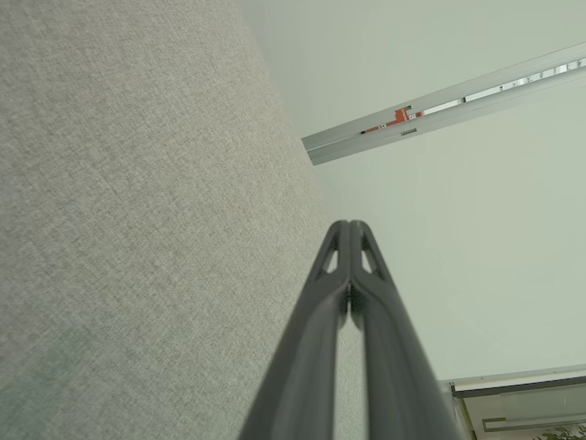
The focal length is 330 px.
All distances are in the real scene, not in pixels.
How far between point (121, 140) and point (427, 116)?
0.638m

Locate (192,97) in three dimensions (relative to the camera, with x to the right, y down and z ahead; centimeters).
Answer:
(-7.0, -8.7, 23.9)

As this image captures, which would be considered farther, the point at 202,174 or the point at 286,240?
the point at 286,240

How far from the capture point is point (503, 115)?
0.622 metres

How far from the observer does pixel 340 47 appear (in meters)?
0.636

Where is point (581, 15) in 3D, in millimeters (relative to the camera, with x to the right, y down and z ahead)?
(511, -366, 491)

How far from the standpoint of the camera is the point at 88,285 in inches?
6.09

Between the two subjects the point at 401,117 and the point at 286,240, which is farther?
the point at 401,117

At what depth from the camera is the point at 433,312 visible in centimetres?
98.3

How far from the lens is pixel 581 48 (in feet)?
1.675

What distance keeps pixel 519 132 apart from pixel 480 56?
18.7cm

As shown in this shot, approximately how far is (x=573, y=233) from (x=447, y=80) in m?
0.513

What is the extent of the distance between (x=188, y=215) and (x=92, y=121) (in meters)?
0.069

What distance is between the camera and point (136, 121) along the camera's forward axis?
19.4cm

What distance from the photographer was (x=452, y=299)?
0.935m

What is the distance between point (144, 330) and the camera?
0.562 feet

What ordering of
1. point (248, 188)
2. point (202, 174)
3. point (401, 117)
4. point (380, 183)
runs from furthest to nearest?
point (380, 183)
point (401, 117)
point (248, 188)
point (202, 174)

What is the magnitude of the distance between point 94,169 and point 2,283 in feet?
0.202

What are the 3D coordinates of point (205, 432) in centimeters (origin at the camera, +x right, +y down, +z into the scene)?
(-4.8, 11.7, 18.7)

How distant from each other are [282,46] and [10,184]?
0.634 m

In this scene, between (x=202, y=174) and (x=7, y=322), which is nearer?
(x=7, y=322)

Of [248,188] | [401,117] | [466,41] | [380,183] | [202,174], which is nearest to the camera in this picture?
[202,174]

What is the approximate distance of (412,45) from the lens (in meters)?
0.598
